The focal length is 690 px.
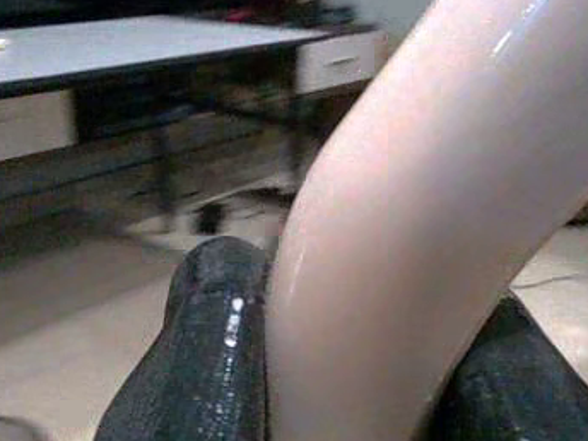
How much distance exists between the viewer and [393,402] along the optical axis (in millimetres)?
67

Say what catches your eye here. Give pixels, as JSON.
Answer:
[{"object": "dustpan handle", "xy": [484, 219]}]

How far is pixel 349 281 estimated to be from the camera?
63 mm

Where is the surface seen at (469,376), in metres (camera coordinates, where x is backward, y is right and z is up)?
(-0.062, 0.016, -0.014)

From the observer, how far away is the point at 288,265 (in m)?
0.068

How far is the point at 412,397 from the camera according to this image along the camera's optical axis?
2.62 inches

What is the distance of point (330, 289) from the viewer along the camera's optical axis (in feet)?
0.210

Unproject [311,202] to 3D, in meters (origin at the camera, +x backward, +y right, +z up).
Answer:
(-0.068, 0.002, 0.002)

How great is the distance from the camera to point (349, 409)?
67 millimetres

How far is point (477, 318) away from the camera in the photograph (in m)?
0.066

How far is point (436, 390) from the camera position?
6.6 cm
